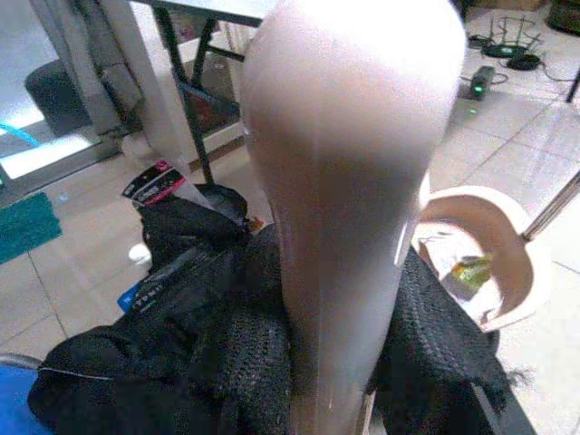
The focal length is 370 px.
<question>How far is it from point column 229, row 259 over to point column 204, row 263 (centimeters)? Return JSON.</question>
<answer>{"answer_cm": 5.7}</answer>
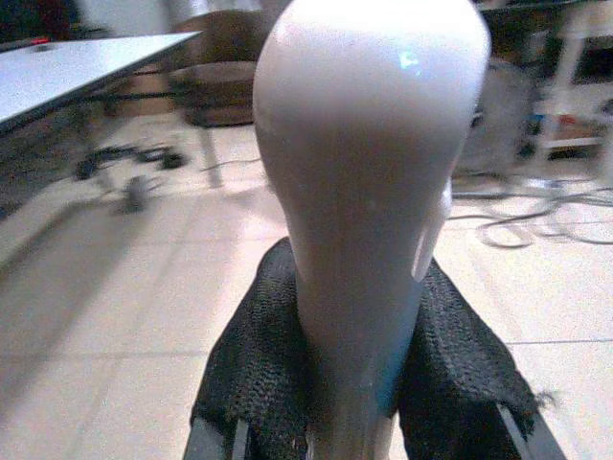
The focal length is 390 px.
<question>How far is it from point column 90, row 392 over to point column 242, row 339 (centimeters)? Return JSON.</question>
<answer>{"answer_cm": 106.9}</answer>
